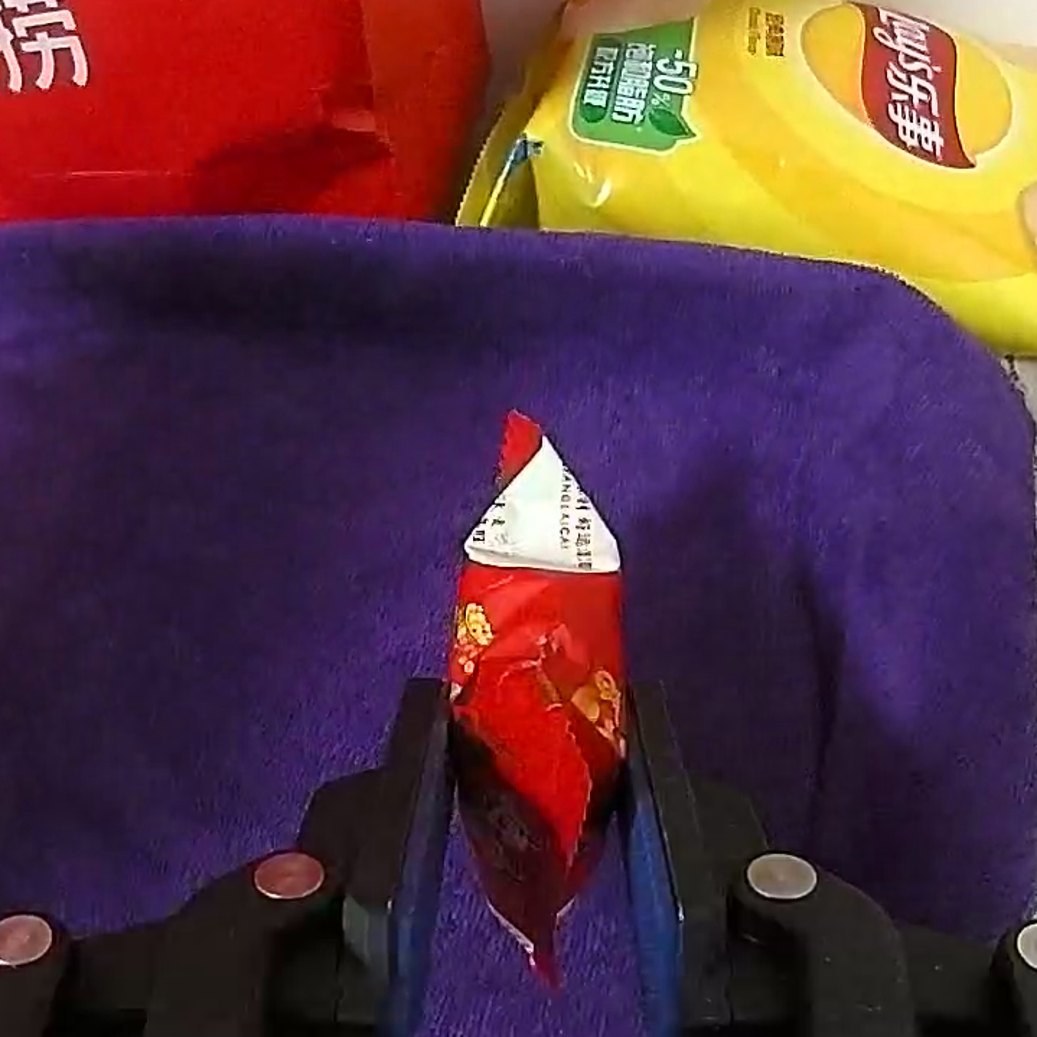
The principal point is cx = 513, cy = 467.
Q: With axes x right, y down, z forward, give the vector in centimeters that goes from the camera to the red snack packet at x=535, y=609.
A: (0.0, 1.6, 11.4)
